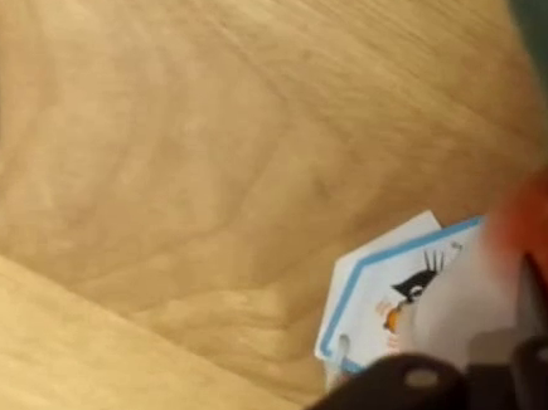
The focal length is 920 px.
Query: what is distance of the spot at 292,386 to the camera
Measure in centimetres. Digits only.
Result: 22.3
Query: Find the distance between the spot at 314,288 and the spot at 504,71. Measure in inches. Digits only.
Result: 2.7
